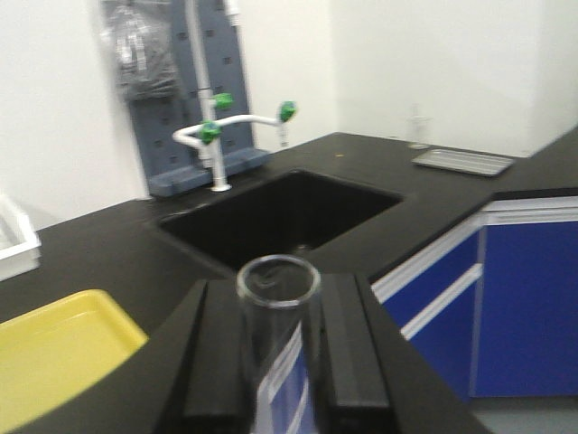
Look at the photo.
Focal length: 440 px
Q: At what distance from the camera does the surface at (435, 199) appear? (in feet) Roughly is fine. Tell me briefly.
A: I'd estimate 4 feet.
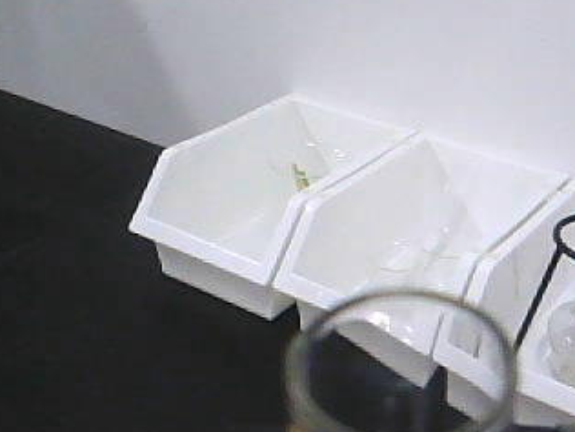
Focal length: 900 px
Q: At what distance from the camera does the surface at (104, 55) appear? (in feet) Roughly is fine. Tell me briefly.
A: I'd estimate 4 feet.
